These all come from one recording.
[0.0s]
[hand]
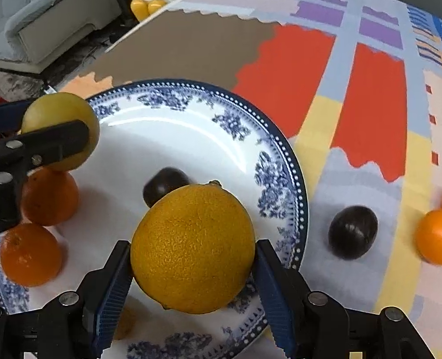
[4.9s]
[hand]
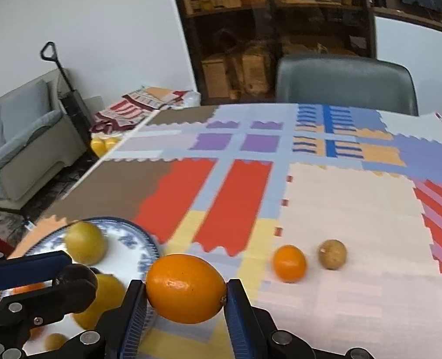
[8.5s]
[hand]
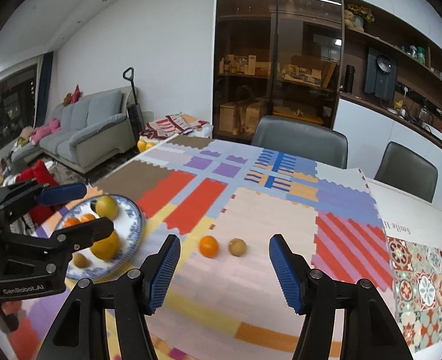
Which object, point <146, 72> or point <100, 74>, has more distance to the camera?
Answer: point <100, 74>
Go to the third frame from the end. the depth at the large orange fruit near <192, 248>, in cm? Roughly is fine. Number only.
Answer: 10
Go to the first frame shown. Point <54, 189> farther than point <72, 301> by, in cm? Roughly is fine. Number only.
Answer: 8
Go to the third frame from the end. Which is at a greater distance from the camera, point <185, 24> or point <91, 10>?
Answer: point <91, 10>
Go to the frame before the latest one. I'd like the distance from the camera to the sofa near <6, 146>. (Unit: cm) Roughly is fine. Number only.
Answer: 136
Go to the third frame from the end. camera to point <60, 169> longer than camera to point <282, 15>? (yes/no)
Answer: No.
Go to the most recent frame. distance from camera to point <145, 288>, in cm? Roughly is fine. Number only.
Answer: 7
